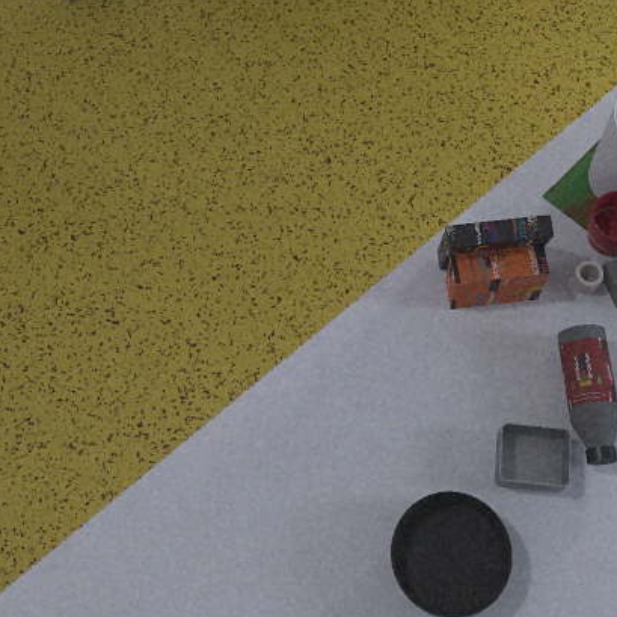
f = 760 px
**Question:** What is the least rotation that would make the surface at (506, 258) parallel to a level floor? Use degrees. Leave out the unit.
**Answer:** 0

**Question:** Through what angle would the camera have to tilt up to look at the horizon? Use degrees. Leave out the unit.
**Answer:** 66

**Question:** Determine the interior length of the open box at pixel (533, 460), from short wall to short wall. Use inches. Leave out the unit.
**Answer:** 2.6

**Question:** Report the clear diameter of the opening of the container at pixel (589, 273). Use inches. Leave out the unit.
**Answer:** 0.8

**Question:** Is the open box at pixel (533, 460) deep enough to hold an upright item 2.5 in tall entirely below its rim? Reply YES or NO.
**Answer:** NO

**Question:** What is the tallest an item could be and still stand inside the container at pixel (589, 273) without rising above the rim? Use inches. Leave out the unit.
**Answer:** 0.9

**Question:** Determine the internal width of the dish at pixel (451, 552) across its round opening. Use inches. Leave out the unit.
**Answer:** 4.3

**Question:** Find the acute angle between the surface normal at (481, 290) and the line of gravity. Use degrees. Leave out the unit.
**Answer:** 90

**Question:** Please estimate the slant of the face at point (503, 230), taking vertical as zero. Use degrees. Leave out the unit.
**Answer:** 78

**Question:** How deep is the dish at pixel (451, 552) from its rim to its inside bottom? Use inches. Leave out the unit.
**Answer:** 1.3

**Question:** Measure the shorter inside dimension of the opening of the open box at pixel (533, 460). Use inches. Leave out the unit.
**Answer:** 2.2

